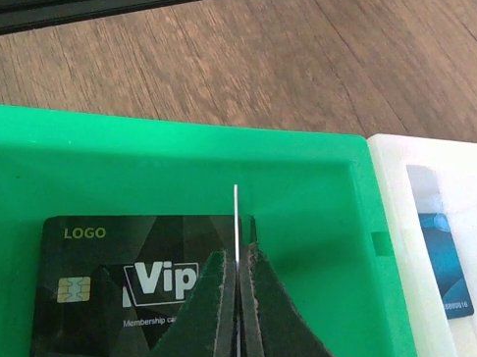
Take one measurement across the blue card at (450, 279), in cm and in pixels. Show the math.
True size ≈ 5.4 cm
Opposite edges: (431, 214), (461, 317)
Size in pixels = sqrt((461 - 431)^2 + (317 - 214)^2) = 107 px
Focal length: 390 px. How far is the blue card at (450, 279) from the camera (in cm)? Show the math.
Distance from the camera = focal length * true size / size in pixels = 390 * 5.4 / 107 = 19.7 cm
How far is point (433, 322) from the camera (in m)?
0.104
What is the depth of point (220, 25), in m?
0.229
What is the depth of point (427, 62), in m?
0.285
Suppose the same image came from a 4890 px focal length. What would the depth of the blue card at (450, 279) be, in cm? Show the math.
Distance from the camera = focal length * true size / size in pixels = 4890 * 5.4 / 107 = 246.8 cm
